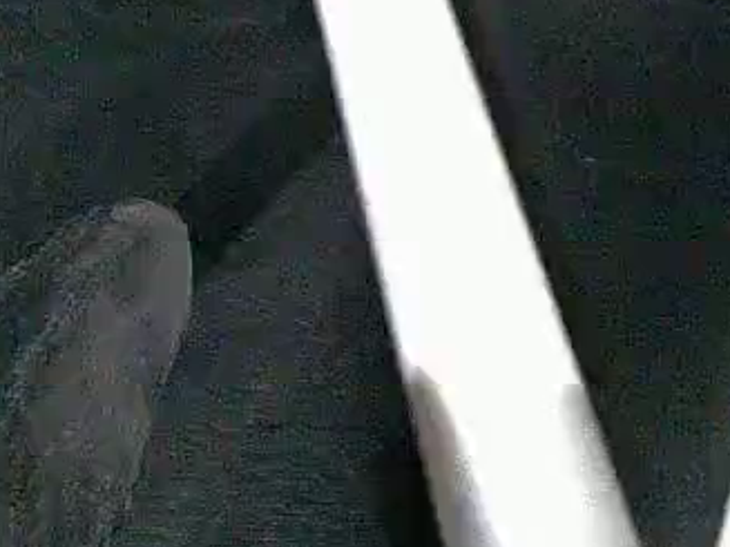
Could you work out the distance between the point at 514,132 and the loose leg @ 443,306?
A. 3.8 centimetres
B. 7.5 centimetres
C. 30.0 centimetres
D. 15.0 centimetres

B

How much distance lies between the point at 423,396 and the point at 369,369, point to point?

1.9 centimetres

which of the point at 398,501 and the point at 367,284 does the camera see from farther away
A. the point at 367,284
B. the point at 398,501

A

